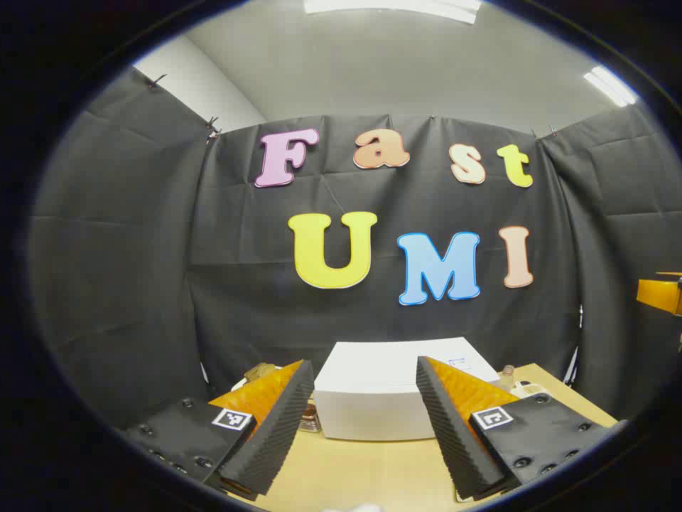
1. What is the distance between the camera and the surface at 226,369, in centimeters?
roughly 82.1 centimeters
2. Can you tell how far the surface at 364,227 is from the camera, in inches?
roughly 35.5 inches
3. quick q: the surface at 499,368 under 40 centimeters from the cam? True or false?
false
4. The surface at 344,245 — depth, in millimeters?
roughly 902 millimeters
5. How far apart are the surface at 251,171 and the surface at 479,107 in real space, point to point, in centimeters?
roughly 196.4 centimeters
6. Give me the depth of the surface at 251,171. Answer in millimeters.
roughly 963 millimeters
